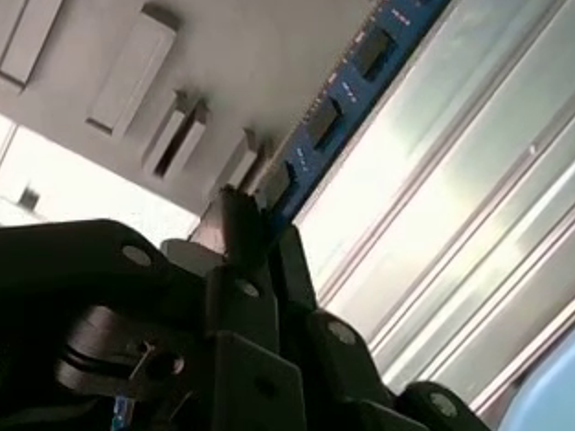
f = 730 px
Along the camera's viewing axis, the surface at x=2, y=232 is 10 centimeters out.
Along the camera's viewing axis, the surface at x=230, y=299 is 12 centimeters out.
Along the camera's viewing axis, the surface at x=421, y=65 is 34 centimeters out.
Along the camera's viewing axis, the surface at x=495, y=44 is 34 centimeters out.
